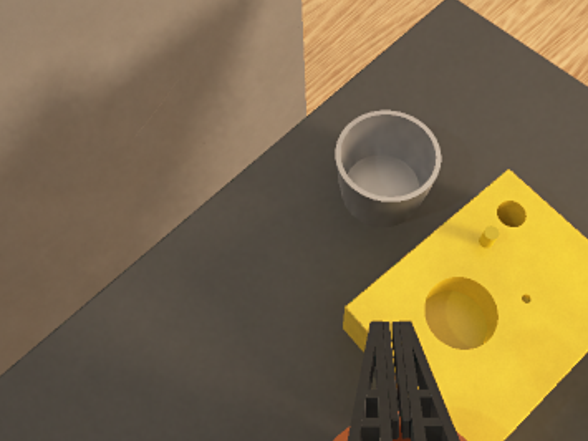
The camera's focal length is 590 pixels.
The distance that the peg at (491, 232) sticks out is 1cm.
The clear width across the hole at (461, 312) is 3cm.
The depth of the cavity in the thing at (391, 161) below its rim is 4cm.
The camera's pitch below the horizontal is 65 deg.
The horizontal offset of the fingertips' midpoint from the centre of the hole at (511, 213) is 11cm.
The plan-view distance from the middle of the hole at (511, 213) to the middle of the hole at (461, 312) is 6cm.
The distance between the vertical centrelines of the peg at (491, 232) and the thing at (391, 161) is 7cm.
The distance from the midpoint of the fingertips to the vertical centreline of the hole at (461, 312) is 5cm.
